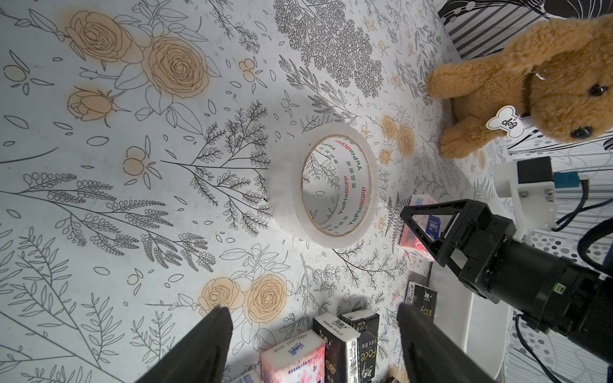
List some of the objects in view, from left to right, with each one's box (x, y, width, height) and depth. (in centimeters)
1. pink tissue pack: [261, 330, 64, 53]; 17.6 cm
2. white tape roll: [266, 123, 113, 125]; 22.6 cm
3. white plastic container: [428, 262, 84, 117]; 37.2 cm

